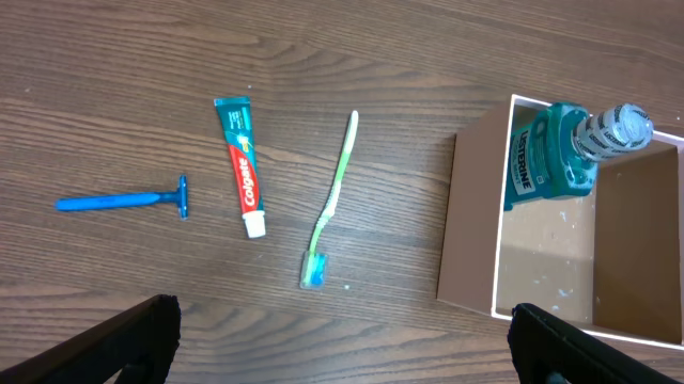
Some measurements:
> If I draw an arrow from the toothpaste tube to the gripper, does it point left or right?
(A) left (B) right
B
> If the toothpaste tube and the bottle @ <561, 145> were both pushed leftward across the camera's view, which of the bottle @ <561, 145> or the toothpaste tube would be in the lead?
(A) the bottle (B) the toothpaste tube
B
> Suppose the arm on whichever side of the frame is closer handles the bottle @ <561, 145>. Is that the right-side arm?
(A) yes (B) no
A
